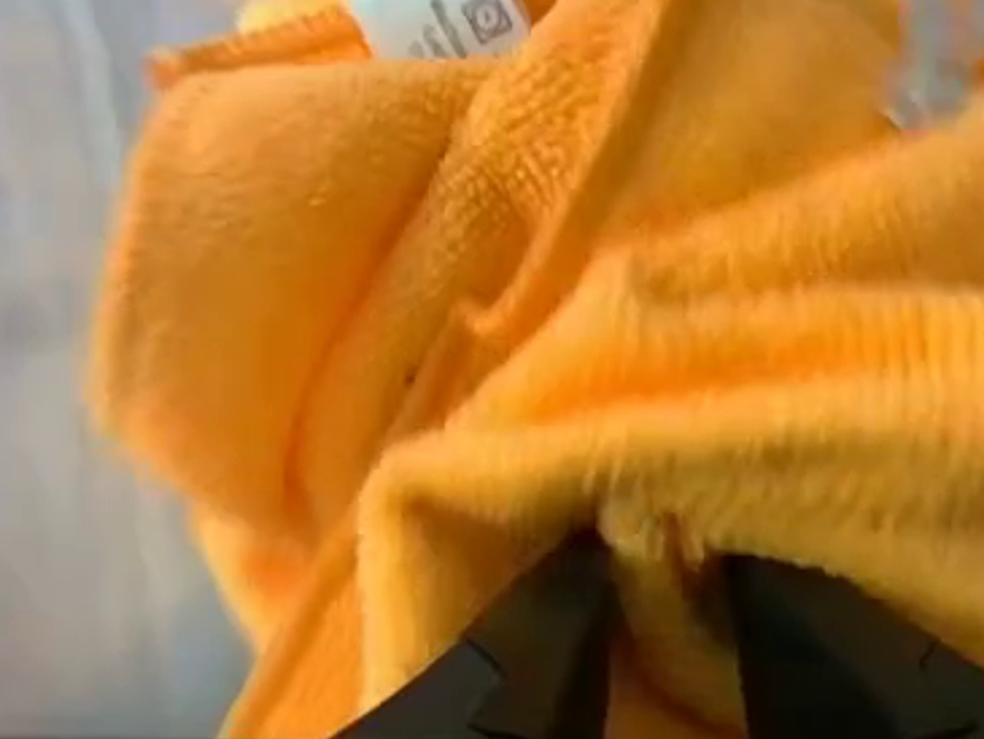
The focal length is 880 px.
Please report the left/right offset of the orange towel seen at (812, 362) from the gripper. 12 millimeters right
